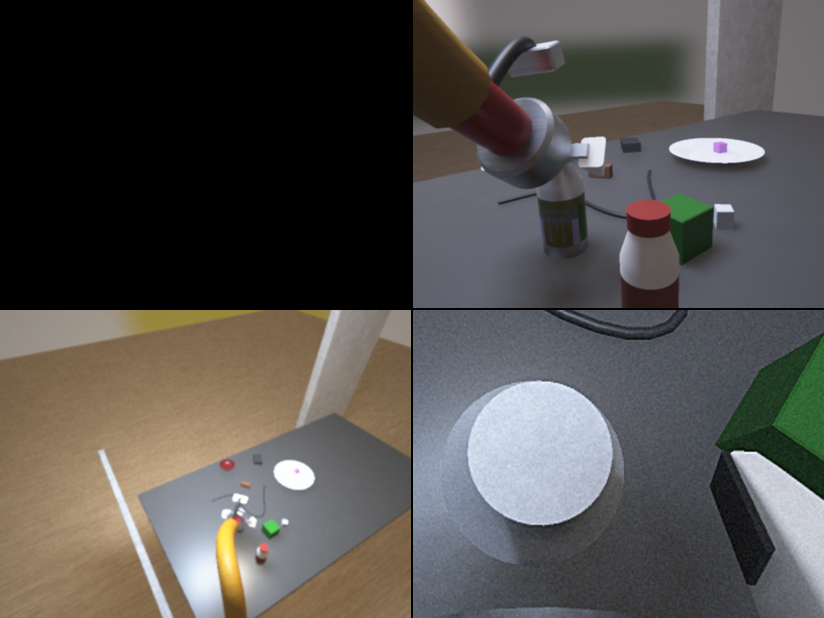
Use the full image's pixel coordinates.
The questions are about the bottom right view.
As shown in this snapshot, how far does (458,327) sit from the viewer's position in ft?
0.66

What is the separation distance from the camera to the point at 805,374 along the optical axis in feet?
0.60

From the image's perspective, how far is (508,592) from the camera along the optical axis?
0.636 feet

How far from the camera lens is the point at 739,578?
222 mm

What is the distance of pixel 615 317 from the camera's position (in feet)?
0.73

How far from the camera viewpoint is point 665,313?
0.23 metres

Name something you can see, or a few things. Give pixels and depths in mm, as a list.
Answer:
- bottle (532, 472): 83 mm
